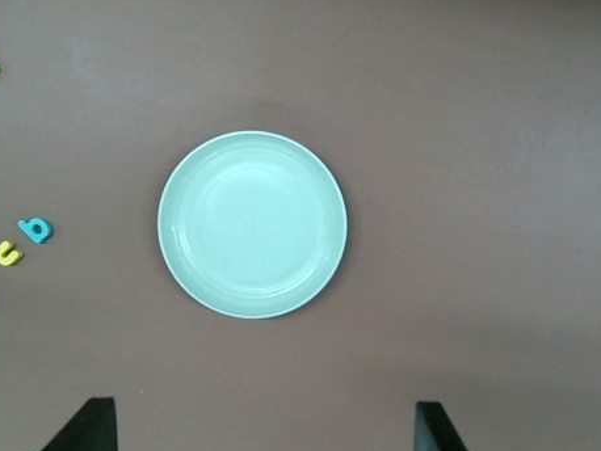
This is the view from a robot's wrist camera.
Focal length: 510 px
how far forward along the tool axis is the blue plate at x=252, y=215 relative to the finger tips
Roughly 39.3 cm.

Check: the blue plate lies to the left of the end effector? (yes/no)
Yes.

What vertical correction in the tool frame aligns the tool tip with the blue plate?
2.8 cm up.

